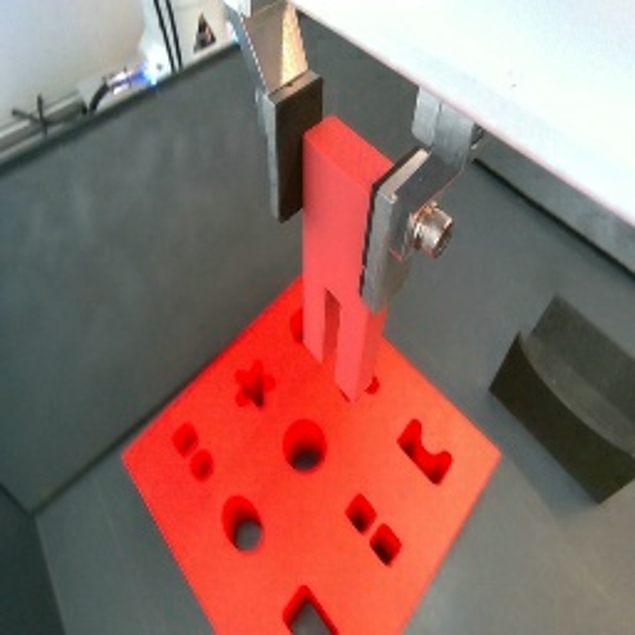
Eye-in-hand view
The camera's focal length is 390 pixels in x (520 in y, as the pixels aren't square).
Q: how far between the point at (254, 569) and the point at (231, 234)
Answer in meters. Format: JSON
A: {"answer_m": 0.258}
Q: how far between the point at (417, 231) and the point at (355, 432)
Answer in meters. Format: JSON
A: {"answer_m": 0.247}
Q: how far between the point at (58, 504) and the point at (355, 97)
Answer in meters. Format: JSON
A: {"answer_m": 0.471}
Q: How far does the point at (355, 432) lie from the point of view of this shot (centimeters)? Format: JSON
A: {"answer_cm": 33.6}
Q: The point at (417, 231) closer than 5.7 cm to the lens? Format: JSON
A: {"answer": false}
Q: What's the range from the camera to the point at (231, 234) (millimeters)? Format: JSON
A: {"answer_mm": 430}
